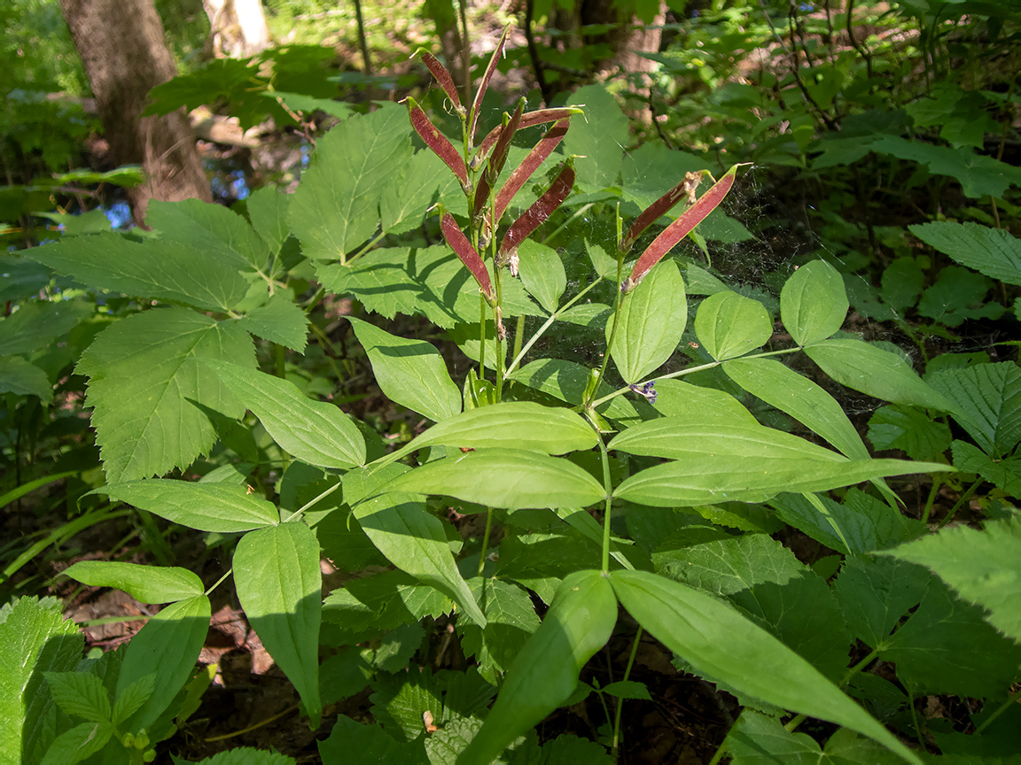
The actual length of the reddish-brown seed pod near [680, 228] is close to 44 mm.
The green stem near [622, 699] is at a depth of 238 mm.
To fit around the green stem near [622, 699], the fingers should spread 2 mm.
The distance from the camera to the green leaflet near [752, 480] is 146 mm.
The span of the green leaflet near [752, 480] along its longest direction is 75 mm.
